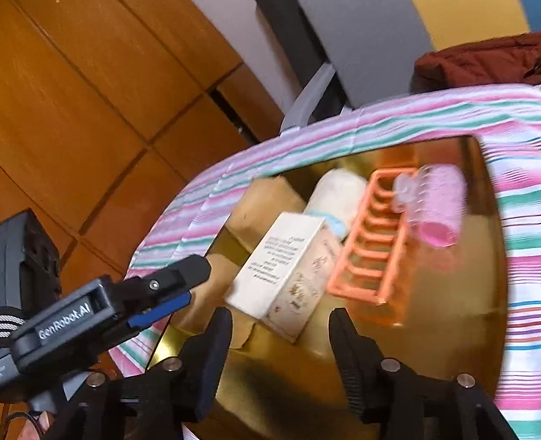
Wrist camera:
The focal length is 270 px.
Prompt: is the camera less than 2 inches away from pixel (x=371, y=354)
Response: No

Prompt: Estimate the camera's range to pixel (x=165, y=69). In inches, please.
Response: It's roughly 34.1 inches from the lens.

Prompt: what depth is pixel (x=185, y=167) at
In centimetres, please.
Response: The camera is 92.0 centimetres from pixel (x=185, y=167).

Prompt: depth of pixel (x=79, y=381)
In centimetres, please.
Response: About 11.7 centimetres.

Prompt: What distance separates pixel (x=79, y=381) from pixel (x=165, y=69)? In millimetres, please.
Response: It's about 1066 millimetres.

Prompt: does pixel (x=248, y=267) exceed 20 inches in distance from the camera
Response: No

